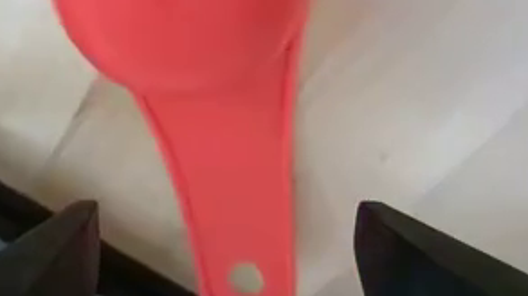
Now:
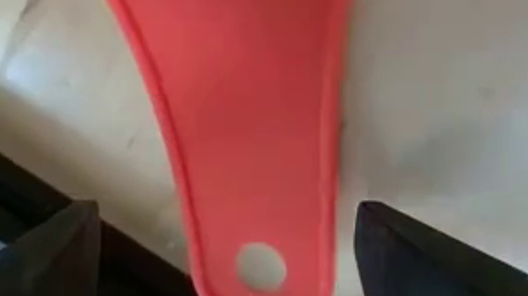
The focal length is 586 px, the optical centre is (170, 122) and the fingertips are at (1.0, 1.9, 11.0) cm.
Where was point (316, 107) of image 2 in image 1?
[279, 168]
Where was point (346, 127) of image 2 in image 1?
[298, 181]
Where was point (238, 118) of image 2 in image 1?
[225, 179]
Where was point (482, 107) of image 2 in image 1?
[380, 166]
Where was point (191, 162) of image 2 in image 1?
[196, 209]
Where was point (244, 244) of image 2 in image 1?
[234, 263]
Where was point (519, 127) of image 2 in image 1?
[403, 179]
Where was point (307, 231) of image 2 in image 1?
[277, 252]
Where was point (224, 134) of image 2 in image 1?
[219, 189]
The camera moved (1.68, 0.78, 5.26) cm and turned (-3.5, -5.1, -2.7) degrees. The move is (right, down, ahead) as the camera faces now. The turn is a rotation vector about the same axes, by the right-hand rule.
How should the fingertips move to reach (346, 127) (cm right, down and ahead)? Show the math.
In image 1: (298, 181)
Lens distortion: small
Corrected for the turn = (298, 181) rotated by (3.5, 5.1, 2.7) degrees = (351, 153)
Disparity in y = 153 − 127 = 26 px
Pixels from centre = 153 − 122 = 31 px
Depth = (focal length × move down − pixels from centre × move ahead) / disparity = (586 × 0.78 − 31 × 5.26) / 26 = (457.08 − 163.06) / 26 = 294.02 / 26 = 11.3 cm
Right of the camera = (x − centre x) × depth / focal length = (346 − 170) × 11.3 / 586 = 3.4 cm
Down from the camera = (y − centre y) × depth / focal length = (127 − 122) × 11.3 / 586 = 0.1 cm
From the fingertips = (right, down, depth) − fingertips = (3.4, 0.1, 11.3) − (1.0, 1.9, 11.0) = (2.4, -1.8, 0.3) cm
Between the fingers? maybe
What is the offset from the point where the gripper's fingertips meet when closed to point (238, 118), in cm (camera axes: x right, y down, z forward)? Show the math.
In image 1: (225, 179)
Lens distortion: small
Corrected for the turn = (225, 179) rotated by (3.5, 5.1, 2.7) degrees = (276, 147)
Disparity in x = 276 − 238 = 38 px
Pixels from centre = 276 − 170 = 106 px
Depth = (focal length × move right − pixels from centre × move ahead) / disparity = (586 × 1.68 − 106 × 5.26) / 38 = (984.48 − 557.56) / 38 = 426.92 / 38 = 11.2 cm
Right of the camera = (x − centre x) × depth / focal length = (238 − 170) × 11.2 / 586 = 1.3 cm
Down from the camera = (y − centre y) × depth / focal length = (118 − 122) × 11.2 / 586 = -0.1 cm
From the fingertips = (right, down, depth) − fingertips = (1.3, -0.1, 11.2) − (1.0, 1.9, 11.0) = (0.3, -2.0, 0.2) cm
Between the fingers? maybe
